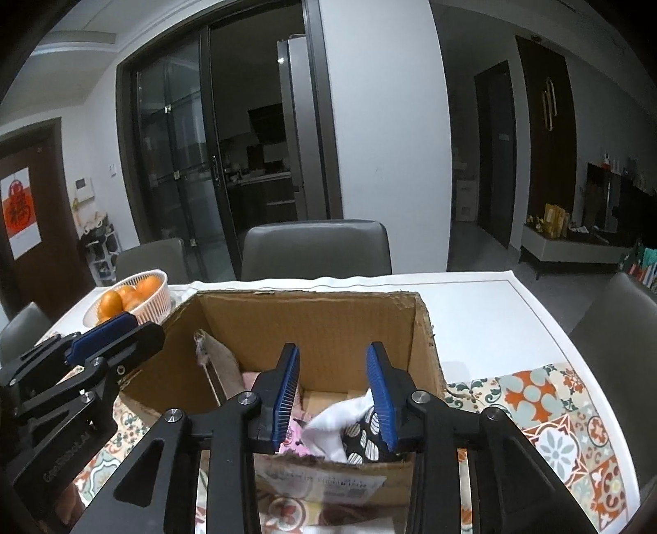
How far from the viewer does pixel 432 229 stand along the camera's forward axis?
126.2 cm

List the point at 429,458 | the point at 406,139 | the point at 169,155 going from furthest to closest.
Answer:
1. the point at 169,155
2. the point at 406,139
3. the point at 429,458

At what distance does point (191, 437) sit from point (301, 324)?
17.4 cm

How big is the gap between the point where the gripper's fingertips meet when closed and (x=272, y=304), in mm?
116

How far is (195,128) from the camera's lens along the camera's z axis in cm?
119.8

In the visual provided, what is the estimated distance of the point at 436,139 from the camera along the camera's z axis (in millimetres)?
1025

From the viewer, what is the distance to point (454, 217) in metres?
2.98

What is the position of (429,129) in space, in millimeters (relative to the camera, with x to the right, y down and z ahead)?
(475, -750, 1004)

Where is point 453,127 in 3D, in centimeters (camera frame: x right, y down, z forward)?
(162.2, -209.0, 264.4)

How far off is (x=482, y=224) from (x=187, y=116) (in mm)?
3346

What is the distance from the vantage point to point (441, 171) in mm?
1103

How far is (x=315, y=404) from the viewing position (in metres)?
0.27

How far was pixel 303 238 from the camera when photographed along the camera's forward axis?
58.2 cm

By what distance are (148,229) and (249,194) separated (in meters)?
1.83

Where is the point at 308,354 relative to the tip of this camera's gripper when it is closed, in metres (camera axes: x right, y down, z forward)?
(-0.025, 0.038, 0.125)

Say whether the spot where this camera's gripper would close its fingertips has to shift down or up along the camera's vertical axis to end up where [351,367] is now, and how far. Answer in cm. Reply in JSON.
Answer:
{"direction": "down", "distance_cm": 5.2}

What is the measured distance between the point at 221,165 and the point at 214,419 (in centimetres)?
159.3

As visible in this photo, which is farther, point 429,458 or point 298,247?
point 298,247

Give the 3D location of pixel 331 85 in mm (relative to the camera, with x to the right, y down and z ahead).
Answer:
(-1, -957, 952)

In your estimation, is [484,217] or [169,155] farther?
[484,217]

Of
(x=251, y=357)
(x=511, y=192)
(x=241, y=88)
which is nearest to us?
(x=251, y=357)

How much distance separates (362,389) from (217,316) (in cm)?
18.0

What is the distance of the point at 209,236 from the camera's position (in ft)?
5.18

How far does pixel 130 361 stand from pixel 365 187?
125.2cm

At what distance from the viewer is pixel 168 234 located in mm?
1598

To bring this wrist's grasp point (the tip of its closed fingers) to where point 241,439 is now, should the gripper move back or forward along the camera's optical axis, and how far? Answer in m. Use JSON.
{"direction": "back", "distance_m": 0.071}

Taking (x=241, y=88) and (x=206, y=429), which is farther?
(x=241, y=88)
